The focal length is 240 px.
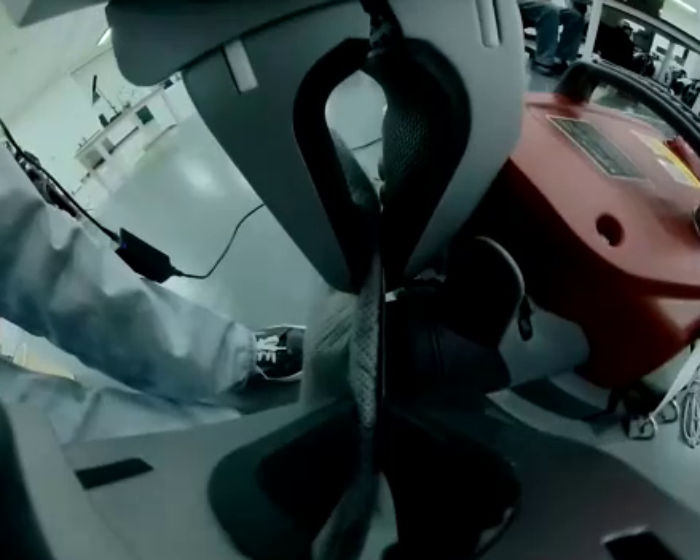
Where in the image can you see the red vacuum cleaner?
(627, 235)

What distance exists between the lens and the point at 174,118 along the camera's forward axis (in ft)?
4.850

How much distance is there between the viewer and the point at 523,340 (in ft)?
0.251

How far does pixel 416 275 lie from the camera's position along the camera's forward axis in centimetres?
10.6

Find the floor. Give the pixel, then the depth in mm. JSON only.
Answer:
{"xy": [195, 201], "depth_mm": 869}

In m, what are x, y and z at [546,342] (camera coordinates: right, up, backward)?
(0.075, -0.025, -0.075)

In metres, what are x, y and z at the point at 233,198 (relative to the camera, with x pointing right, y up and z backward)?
(-0.429, 0.293, -0.819)

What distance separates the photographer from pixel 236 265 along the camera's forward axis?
64.6cm

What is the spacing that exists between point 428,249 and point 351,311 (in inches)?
1.62

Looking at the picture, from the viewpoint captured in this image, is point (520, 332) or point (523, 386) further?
point (523, 386)

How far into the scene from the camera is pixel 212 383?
348 mm

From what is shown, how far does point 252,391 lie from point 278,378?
0.210 ft

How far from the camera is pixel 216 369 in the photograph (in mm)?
349

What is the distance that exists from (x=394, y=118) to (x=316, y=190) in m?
0.058

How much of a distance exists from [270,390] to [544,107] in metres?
0.497

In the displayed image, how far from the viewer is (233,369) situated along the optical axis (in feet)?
1.208

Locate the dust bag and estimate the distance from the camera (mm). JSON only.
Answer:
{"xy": [367, 319], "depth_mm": 90}

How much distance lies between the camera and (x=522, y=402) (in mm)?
111

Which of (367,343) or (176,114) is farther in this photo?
(176,114)

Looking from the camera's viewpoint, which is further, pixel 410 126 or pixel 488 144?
pixel 410 126
